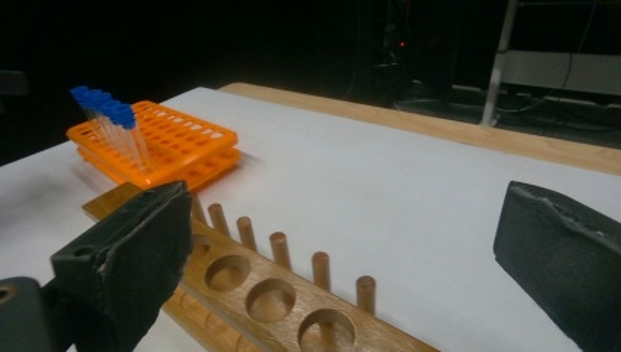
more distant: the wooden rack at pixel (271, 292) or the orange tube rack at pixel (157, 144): orange tube rack
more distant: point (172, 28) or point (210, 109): point (172, 28)
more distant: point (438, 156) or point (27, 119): point (27, 119)
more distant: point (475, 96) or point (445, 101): point (475, 96)
